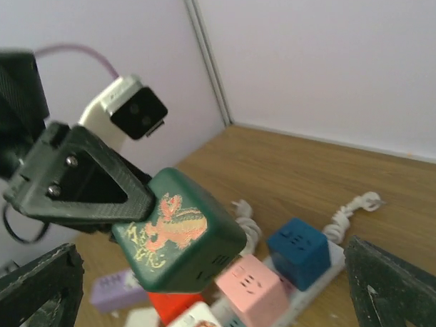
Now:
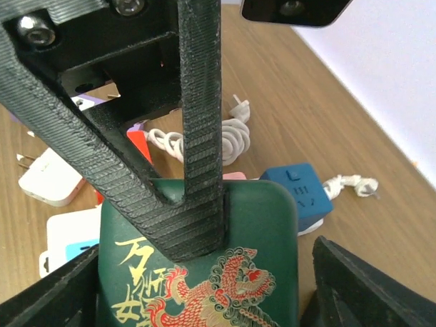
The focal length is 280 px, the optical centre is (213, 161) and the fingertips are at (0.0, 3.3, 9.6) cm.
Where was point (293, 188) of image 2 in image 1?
[289, 241]
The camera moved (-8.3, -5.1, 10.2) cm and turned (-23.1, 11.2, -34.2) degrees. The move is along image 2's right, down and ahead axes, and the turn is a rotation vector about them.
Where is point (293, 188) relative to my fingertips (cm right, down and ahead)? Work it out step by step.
Match in image 1: (289, 241)
Lens distortion: small
Corrected for the turn = (289, 241) rotated by (23.1, -11.2, 34.2) degrees = (211, 143)
Shift in x = 211 − 293 = -82 px
Pixels from centre = 211 − 213 = -2 px
Depth = (focal length × move right − pixels from centre × move ahead) ÷ shift = (280 × (-8.3) − (-2) × 10.2) ÷ (-82) = (-2324 − (-20.4)) ÷ (-82) = -2303.6 ÷ (-82) = 28.1 cm
Right of the camera = (x − centre x) × depth ÷ focal length = (293 − 213) × 28.1 ÷ 280 = 8.0 cm
Down from the camera = (y − centre y) × depth ÷ focal length = (188 − 161) × 28.1 ÷ 280 = 2.7 cm
Offset = (right, down, depth) − fingertips = (8.0, 2.7, 28.1) − (0.0, 3.3, 9.6) = (8.0, -0.6, 18.5) cm
Is that point where the fingertips would close? no
